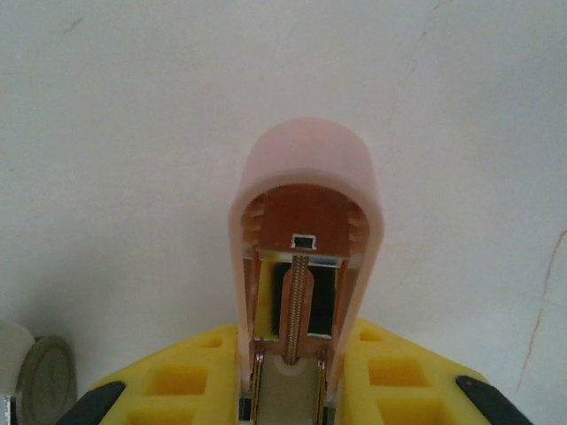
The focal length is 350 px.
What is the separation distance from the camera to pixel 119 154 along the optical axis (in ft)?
0.372

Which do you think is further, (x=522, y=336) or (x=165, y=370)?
(x=522, y=336)

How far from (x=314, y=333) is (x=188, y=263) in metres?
0.053

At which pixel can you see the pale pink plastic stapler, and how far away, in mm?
(306, 257), 71 mm

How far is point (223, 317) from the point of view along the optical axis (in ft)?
0.381

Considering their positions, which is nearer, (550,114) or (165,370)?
(165,370)

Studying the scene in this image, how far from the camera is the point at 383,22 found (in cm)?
12.9

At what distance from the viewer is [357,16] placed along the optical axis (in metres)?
0.128

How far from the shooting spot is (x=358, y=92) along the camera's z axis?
12.6 centimetres

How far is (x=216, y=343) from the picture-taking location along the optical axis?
8.0cm

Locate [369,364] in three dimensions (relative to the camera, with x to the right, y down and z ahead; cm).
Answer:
(1.7, 3.0, 6.9)

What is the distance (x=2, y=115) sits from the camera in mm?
109

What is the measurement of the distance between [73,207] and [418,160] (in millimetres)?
120

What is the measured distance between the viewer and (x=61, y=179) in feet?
0.362

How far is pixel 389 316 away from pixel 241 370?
6.5cm

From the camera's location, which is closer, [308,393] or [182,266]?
[308,393]

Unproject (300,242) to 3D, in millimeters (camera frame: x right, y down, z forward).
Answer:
(3, 6, 67)

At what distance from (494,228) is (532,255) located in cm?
1.9
